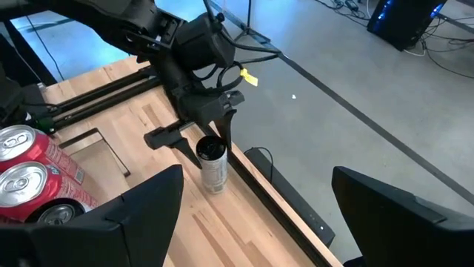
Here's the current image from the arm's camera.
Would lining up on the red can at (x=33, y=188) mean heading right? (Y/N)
N
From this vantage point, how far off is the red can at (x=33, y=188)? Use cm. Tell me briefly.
Roughly 26.2 centimetres.
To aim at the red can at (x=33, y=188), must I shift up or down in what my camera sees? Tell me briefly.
In the picture, down.
